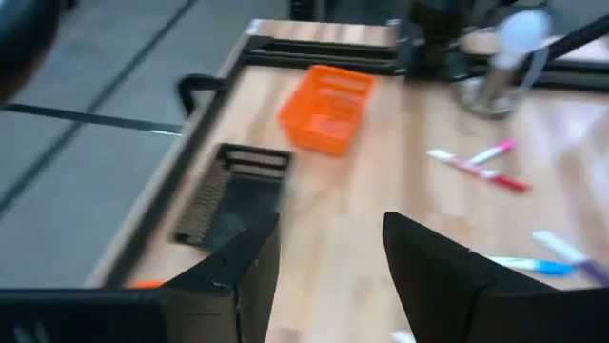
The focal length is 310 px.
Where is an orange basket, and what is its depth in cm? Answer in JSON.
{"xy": [322, 110], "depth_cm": 54.1}
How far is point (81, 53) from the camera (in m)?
2.370
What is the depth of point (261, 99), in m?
0.570
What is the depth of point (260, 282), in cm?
7.7
